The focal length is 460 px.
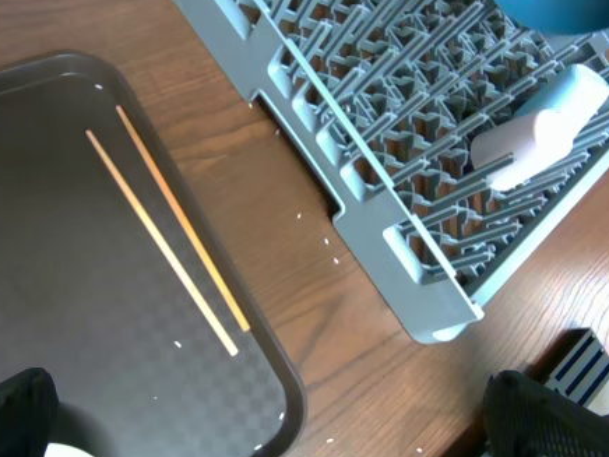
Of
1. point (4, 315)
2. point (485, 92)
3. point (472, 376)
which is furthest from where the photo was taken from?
point (485, 92)

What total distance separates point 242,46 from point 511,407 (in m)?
0.42

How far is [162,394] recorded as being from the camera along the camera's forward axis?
368mm

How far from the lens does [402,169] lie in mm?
464

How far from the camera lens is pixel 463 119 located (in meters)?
0.58

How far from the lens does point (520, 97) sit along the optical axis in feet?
2.04

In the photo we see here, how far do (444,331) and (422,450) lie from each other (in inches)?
4.78

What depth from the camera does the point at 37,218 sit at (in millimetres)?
363

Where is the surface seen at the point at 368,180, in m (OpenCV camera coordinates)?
(0.061, -0.046, 0.449)

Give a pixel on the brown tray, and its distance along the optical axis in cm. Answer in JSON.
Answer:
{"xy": [35, 303], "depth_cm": 34.6}

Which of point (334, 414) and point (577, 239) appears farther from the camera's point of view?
point (577, 239)

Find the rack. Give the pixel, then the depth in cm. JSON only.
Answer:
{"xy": [383, 66], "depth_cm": 51.2}

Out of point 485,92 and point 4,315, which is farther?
point 485,92

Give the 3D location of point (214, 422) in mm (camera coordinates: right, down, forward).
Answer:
(-77, 165, 378)

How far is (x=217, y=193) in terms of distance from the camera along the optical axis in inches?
17.30

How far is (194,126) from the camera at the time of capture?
0.45 m

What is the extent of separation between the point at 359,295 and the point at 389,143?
183 mm

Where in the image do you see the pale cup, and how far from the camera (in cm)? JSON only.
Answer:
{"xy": [537, 127], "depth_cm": 48.8}

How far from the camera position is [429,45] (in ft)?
1.84

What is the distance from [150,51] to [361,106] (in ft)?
0.77
